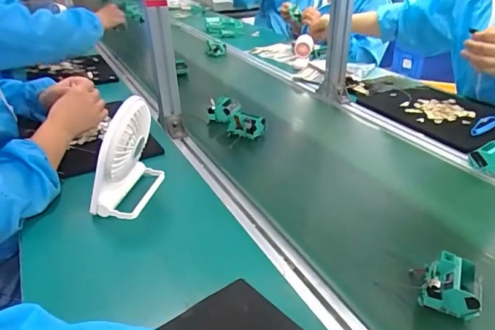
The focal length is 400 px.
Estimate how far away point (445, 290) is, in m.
0.441
